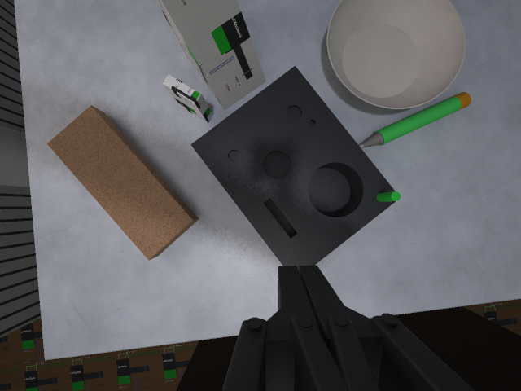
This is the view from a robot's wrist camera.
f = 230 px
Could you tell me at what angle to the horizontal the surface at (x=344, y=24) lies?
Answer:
Approximately 46°
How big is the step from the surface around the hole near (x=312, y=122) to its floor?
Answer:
Approximately 6 millimeters
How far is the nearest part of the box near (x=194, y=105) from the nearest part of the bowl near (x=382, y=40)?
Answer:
Approximately 148 millimeters
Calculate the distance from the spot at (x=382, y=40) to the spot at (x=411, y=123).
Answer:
Approximately 117 millimeters
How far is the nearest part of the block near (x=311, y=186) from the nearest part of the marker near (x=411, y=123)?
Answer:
Approximately 25 millimeters
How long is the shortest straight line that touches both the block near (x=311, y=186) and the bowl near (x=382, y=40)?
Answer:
Approximately 44 millimeters
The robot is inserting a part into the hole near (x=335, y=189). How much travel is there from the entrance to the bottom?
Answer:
Approximately 34 millimeters
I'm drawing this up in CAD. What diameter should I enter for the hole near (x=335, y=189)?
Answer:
Approximately 54 millimeters
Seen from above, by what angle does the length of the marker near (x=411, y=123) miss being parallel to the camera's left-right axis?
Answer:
Approximately 24°
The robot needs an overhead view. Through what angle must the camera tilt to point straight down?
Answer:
Approximately 3°
